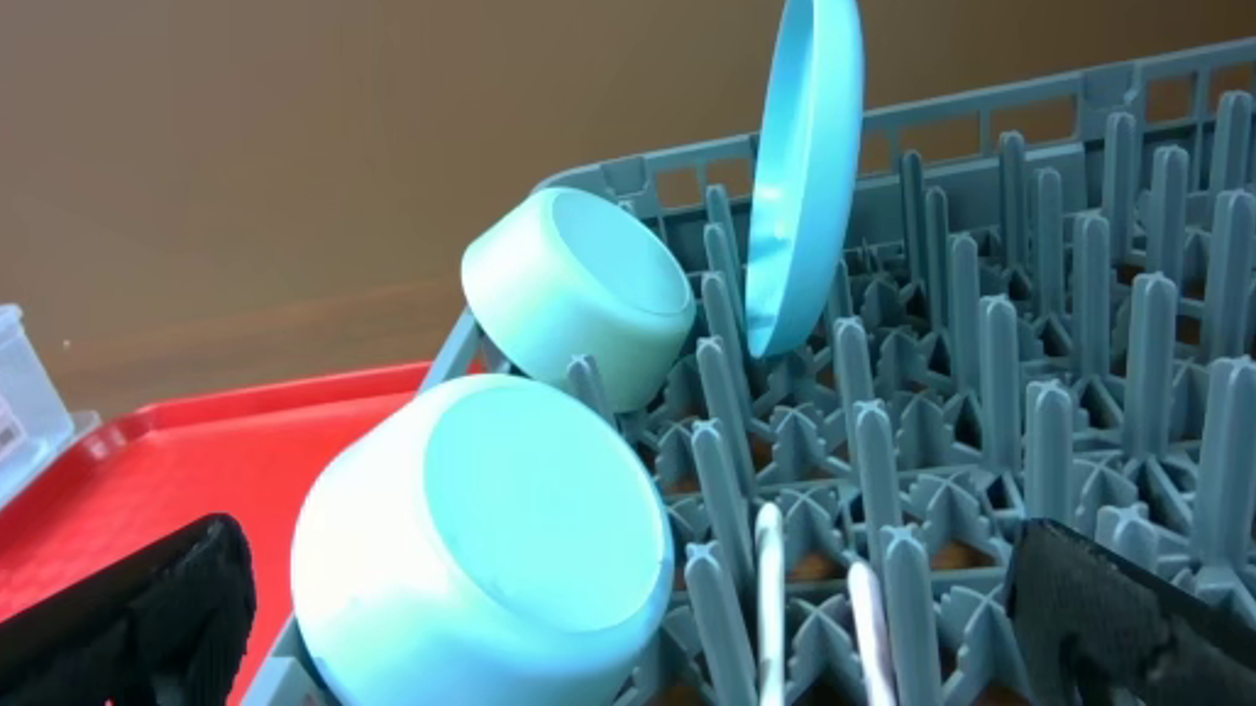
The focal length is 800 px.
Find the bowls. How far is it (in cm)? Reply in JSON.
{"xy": [487, 533], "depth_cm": 21.0}
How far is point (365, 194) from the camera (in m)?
0.638
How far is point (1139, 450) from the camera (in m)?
0.302
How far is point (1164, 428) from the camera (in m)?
0.298
